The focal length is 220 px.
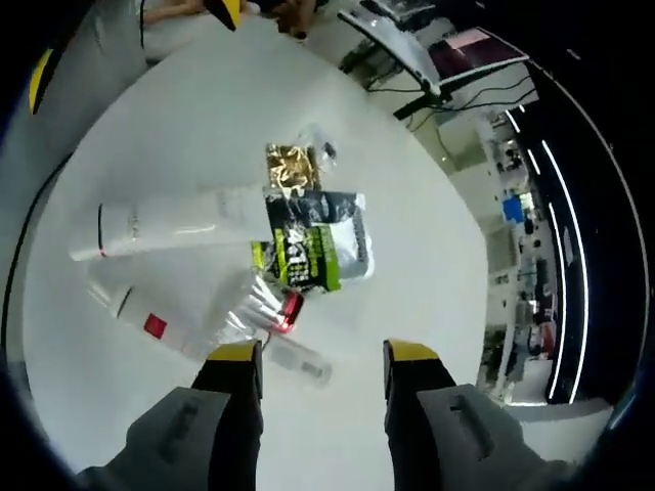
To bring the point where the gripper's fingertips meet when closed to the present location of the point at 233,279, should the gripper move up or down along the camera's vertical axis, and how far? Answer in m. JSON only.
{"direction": "up", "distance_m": 0.026}

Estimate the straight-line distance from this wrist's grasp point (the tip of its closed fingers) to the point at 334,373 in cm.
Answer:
13.4

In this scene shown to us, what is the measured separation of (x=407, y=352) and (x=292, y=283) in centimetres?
14.6

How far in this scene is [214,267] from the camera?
17.1 centimetres

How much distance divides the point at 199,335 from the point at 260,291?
2.48 inches

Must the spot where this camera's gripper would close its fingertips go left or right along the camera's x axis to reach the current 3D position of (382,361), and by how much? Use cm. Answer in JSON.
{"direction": "right", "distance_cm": 7.3}

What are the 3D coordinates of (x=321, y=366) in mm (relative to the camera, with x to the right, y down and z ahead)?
(-2, 115, 184)

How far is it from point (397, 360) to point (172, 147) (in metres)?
0.243

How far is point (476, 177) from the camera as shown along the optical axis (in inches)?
85.09

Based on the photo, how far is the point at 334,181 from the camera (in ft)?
0.898

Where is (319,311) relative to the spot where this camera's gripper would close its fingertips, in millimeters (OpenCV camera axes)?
(-16, 15, 100)

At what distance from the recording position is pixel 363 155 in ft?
1.067

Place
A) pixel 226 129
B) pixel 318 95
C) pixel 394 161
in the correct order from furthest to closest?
pixel 394 161, pixel 318 95, pixel 226 129

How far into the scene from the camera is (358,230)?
0.919 ft

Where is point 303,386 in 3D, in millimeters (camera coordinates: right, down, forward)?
(-22, 150, 198)

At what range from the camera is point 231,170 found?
0.637 ft

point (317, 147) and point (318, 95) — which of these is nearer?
point (317, 147)

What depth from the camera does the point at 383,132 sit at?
384 millimetres

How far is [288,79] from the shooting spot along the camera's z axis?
10.28 inches

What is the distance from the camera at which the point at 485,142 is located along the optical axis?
91.77 inches

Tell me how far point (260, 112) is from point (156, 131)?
13.0 cm

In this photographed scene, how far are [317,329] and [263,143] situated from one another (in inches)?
8.51

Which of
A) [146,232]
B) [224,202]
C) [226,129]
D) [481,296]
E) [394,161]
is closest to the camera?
[146,232]

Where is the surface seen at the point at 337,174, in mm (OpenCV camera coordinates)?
(18, -97, 279)

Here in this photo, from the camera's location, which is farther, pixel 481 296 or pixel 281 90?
pixel 481 296

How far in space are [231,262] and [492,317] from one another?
2301mm
